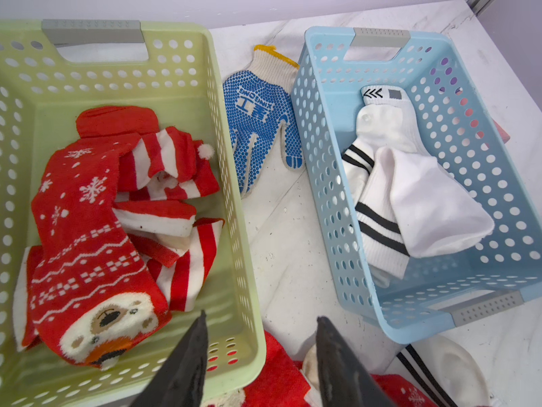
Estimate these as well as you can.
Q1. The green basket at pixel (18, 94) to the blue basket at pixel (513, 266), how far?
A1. 22 in

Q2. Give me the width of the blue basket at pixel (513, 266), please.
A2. 9 in

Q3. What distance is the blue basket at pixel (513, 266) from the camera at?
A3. 10 in

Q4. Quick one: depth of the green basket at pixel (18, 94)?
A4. 9 in

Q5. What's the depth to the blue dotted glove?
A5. 12 in

